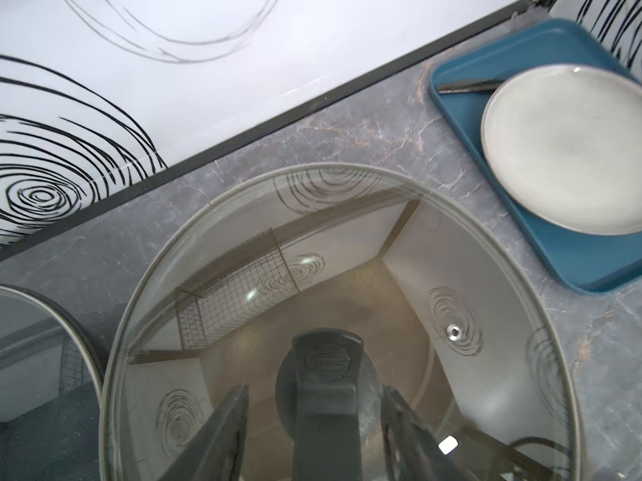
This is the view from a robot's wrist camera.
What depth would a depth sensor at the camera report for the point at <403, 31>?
0.377 metres
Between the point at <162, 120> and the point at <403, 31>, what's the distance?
0.339 metres
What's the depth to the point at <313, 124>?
0.359 metres
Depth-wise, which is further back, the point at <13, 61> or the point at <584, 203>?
The point at <584, 203>
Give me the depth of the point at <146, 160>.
0.356 metres
